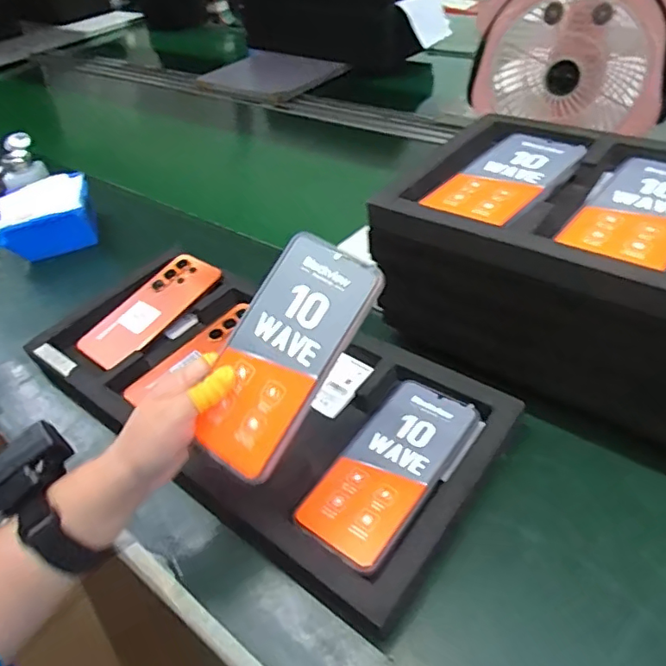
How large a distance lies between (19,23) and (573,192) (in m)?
2.190

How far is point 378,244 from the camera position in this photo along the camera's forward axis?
47.0 cm

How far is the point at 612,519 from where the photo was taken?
0.409 meters

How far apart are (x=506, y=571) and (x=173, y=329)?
0.421 meters

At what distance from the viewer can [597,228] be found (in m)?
0.402

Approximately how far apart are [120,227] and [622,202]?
2.352 feet

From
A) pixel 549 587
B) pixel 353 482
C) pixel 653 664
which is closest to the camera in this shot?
pixel 653 664

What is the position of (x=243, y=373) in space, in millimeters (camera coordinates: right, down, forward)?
(-64, 30, 385)

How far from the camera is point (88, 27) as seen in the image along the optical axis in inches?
79.14

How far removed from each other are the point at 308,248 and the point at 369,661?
287 mm

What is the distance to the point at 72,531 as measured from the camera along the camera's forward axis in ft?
1.174

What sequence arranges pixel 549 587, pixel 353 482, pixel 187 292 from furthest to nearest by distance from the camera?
pixel 187 292 > pixel 353 482 > pixel 549 587

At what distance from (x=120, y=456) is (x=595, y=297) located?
0.336 m

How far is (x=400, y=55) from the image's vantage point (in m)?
1.282

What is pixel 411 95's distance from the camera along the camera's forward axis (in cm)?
134.2

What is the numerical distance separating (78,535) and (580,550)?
358mm

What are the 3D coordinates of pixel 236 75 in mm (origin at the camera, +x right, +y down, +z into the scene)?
(-254, -679, 1410)

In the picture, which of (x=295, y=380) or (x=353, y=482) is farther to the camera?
(x=353, y=482)

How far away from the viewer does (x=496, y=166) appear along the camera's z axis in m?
0.488

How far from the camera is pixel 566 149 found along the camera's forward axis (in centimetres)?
50.0

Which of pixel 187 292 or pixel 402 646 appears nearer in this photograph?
pixel 402 646

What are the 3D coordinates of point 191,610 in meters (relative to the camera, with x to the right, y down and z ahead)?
(-0.107, 0.208, 0.402)

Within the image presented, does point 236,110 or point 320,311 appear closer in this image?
point 320,311
